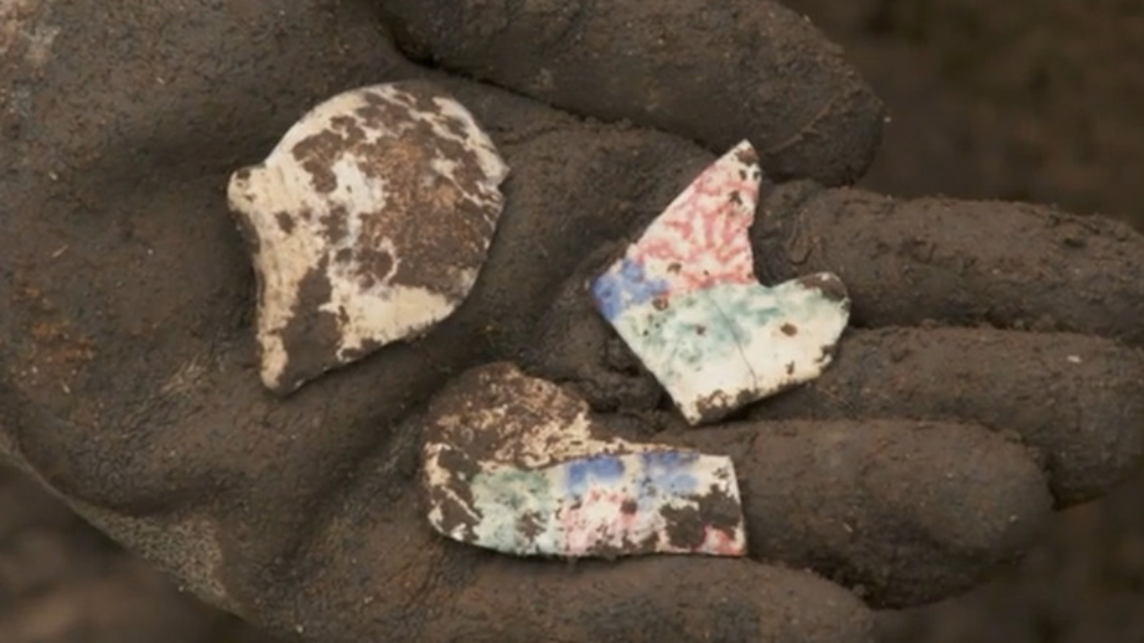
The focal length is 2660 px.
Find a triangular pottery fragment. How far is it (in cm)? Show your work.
Location: (717, 300)
Endpoints: (668, 206), (770, 394)
Size in the image = √((770 − 668)² + (394 − 206)²) = 214 px
True size ≈ 3.2 cm
Depth = focal length × true size ÷ size in the image = 2660 × 3.2 ÷ 214 = 39.8 cm
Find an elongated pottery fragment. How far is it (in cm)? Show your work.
Location: (566, 479)
Endpoints: (426, 438), (742, 526)
Size in the image = √((742 − 426)² + (526 − 438)²) = 328 px
True size ≈ 4.8 cm
Depth = focal length × true size ÷ size in the image = 2660 × 4.8 ÷ 328 = 38.9 cm
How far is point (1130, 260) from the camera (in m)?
0.39
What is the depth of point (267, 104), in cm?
40.5
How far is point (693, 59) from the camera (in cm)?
41.6
